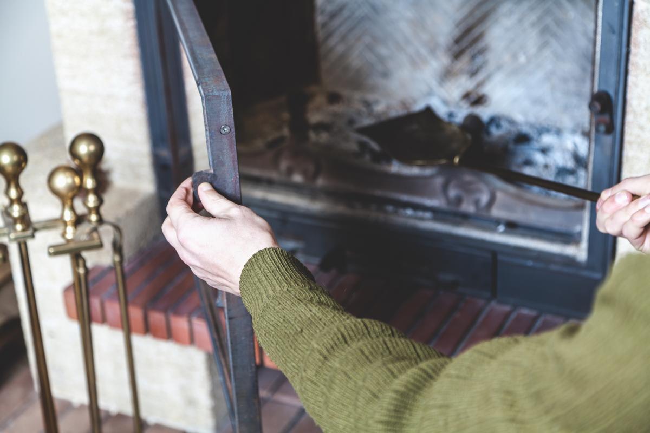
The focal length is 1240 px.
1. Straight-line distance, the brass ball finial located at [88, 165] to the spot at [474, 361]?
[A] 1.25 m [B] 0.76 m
B
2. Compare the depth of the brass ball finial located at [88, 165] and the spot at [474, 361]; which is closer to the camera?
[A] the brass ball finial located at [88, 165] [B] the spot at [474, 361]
B
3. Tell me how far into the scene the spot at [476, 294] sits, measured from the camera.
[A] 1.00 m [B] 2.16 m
B
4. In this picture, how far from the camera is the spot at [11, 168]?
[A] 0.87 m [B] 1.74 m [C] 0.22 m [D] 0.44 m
B
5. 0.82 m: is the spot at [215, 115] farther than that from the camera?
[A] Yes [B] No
A
